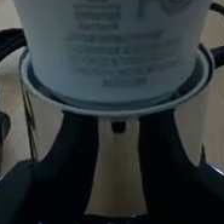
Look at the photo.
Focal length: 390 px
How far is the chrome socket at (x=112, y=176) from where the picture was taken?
3.2 inches
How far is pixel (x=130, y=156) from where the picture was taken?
3.1 inches
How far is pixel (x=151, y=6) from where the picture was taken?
2.4 inches
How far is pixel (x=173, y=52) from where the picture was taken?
2.7 inches
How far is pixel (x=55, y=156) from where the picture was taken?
3.2 inches
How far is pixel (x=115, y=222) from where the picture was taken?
3.4 inches
